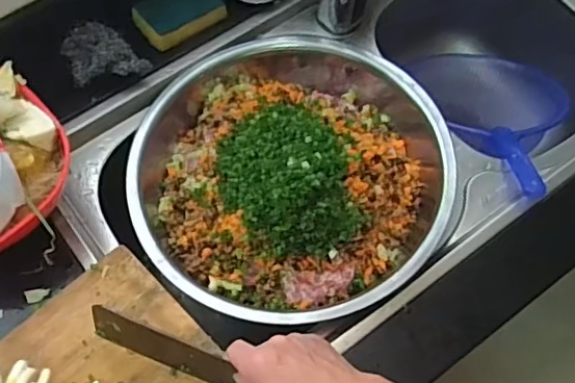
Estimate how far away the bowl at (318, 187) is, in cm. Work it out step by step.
Endpoints: (124, 189), (456, 189)
Real size ≈ 39.7 cm
Size in pixels = 456 - 124 = 332 px
Focal length ≈ 580 px
Distance from the camera = focal length * real size / size in pixels = 580 * 39.7 / 332 = 69.4 cm
